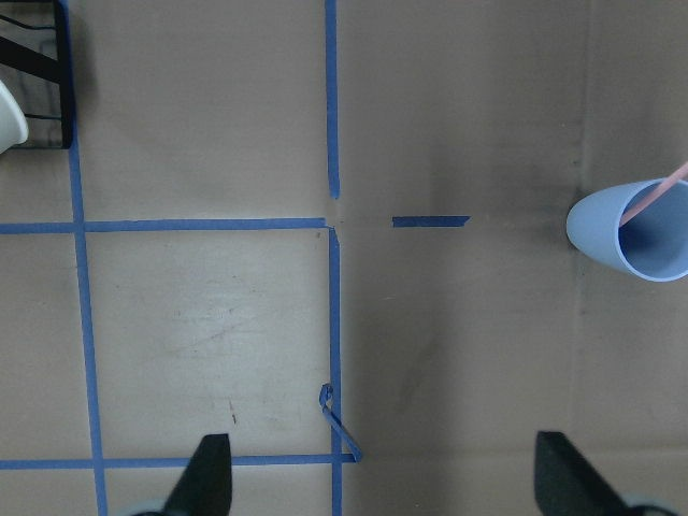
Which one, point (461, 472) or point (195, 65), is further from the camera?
point (461, 472)

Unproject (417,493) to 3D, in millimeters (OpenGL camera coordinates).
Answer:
(71, -244, -512)

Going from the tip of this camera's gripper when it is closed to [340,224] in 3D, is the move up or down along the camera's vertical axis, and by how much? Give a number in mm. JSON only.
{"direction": "up", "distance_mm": 90}

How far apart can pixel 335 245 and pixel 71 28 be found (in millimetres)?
307

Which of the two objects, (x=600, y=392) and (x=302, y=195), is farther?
(x=600, y=392)

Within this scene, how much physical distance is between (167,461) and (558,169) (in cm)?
48.0

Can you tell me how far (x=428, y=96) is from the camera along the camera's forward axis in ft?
1.504

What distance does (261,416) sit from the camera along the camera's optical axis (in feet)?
1.631

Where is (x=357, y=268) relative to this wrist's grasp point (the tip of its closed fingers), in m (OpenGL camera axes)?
(-0.003, 0.048, -0.318)

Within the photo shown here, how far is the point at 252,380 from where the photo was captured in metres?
0.492

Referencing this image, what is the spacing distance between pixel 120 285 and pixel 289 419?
21.0 centimetres

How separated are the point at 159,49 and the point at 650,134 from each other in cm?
46.1

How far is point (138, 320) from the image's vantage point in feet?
1.579

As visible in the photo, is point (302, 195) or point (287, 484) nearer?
point (302, 195)

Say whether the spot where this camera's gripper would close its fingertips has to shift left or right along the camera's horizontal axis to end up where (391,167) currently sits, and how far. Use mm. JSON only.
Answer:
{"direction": "right", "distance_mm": 29}

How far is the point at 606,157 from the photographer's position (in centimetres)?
46.9

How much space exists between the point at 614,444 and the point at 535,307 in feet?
0.556

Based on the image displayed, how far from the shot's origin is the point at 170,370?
489 mm

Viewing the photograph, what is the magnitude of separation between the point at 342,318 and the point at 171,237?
181 millimetres

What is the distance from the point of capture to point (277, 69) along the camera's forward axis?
1.485 feet

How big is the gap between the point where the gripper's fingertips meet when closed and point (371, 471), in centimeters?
38.3

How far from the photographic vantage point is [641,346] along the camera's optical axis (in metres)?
0.495

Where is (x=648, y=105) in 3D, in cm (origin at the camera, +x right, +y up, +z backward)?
(28.1, 14.2, -46.3)

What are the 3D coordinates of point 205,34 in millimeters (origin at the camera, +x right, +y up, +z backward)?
(-128, 200, -447)

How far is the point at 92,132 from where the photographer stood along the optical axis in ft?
1.498
